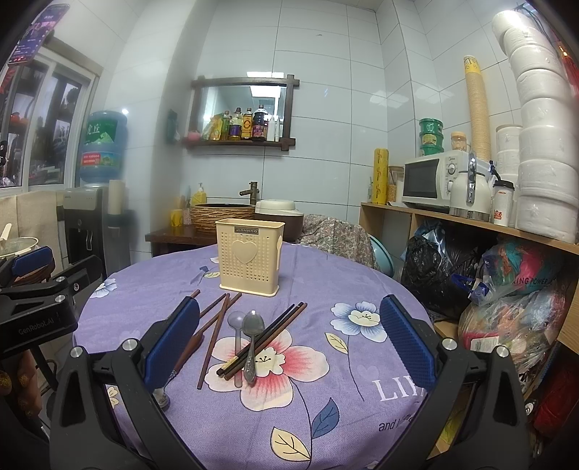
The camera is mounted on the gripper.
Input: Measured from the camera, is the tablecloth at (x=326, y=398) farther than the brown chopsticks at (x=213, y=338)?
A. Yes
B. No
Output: B.
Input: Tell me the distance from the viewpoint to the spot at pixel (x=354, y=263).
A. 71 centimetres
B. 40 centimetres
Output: A.
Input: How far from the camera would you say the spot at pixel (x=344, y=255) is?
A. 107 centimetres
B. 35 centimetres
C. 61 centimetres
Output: A.
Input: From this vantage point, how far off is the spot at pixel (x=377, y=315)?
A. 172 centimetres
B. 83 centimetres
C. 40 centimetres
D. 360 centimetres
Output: C.
